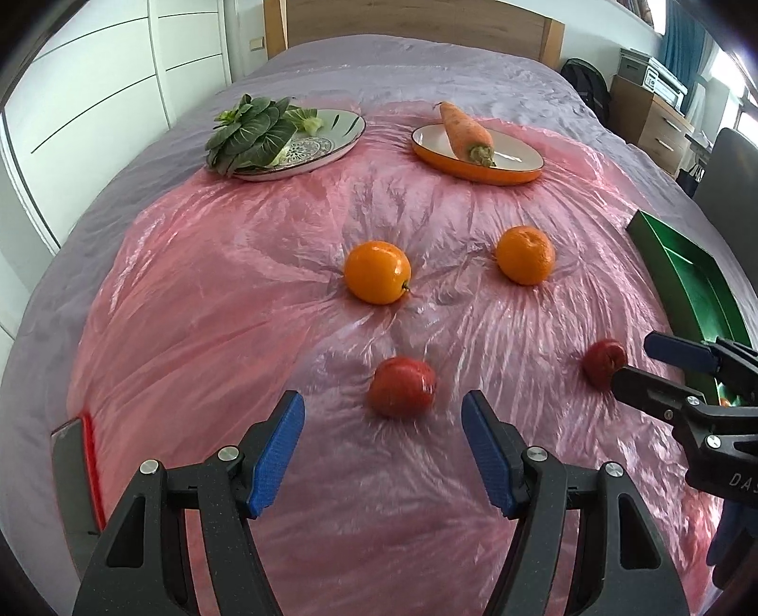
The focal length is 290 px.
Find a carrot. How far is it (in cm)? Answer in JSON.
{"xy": [472, 144], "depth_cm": 25.9}
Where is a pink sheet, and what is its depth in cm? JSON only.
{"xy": [222, 304], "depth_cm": 16.0}
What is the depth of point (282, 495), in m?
0.111
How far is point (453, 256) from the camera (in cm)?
20.2
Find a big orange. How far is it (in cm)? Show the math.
Location: (377, 270)
Endpoints: (344, 265), (409, 279)
Size in pixels = √((409 - 344)² + (279 - 265)²) = 66 px
True size ≈ 4.0 cm
Distance = focal length · true size / size in pixels = 290 · 4.0 / 66 = 17.6 cm
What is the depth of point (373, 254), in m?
0.170
